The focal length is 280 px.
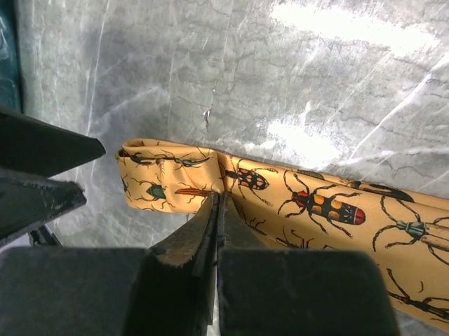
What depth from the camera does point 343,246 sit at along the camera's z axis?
4.14 inches

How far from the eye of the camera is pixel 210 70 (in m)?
0.144

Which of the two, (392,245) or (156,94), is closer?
(392,245)

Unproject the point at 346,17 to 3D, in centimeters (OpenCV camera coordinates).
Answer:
(4.1, -5.3, 9.6)

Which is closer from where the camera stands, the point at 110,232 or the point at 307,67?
the point at 307,67

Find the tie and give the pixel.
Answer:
(316,203)

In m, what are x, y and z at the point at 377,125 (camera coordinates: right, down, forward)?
(0.053, -0.015, 0.098)

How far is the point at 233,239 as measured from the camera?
86mm

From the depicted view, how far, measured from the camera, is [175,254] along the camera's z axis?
0.072 metres

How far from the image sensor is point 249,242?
0.084m

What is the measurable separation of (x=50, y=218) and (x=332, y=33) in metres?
0.160

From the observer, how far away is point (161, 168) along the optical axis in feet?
0.501

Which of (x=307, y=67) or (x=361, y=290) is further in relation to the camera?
(x=307, y=67)

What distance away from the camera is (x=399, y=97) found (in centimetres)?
9.1

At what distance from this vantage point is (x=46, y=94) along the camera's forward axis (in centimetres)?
31.7

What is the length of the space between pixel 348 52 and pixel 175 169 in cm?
9.8

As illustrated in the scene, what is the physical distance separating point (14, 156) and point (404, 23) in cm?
24.2

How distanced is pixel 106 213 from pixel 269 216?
0.683ft
